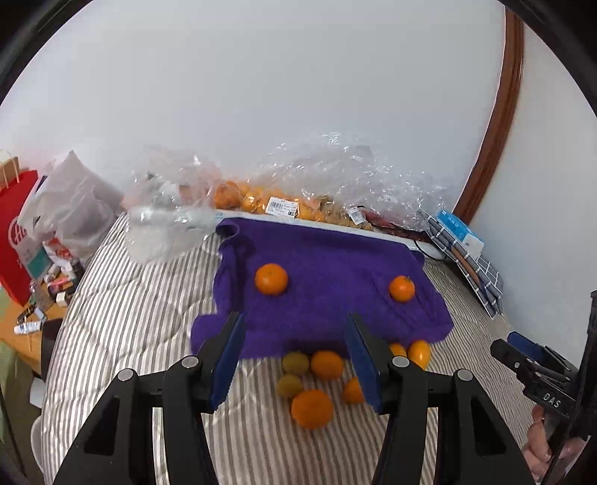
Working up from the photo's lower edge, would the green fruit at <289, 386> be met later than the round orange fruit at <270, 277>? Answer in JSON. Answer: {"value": "no"}
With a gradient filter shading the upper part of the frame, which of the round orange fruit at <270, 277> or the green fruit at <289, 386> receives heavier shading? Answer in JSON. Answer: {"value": "the round orange fruit"}
